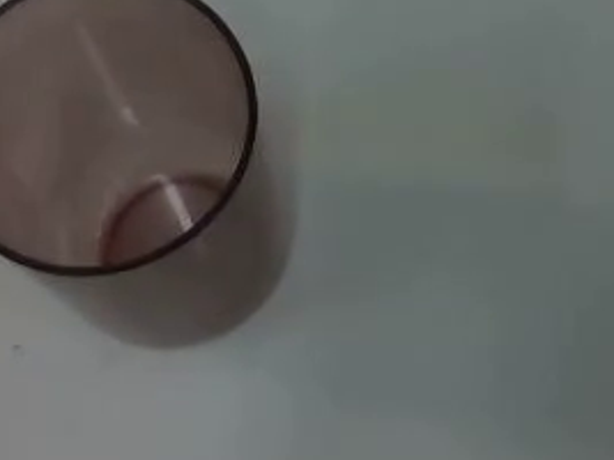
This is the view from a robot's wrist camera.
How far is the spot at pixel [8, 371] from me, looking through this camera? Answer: 38.7 centimeters
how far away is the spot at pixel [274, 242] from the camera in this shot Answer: 36.6 centimeters
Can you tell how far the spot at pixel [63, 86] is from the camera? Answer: 34.0 centimeters
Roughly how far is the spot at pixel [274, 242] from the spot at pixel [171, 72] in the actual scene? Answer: 5.3 centimeters
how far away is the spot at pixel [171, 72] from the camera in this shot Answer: 34.3 centimeters
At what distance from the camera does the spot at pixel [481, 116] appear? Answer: 39.8 centimeters
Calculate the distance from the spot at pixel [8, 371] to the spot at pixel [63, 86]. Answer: 9.0 centimeters
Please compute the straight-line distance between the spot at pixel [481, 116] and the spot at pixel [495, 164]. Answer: 1.5 centimeters
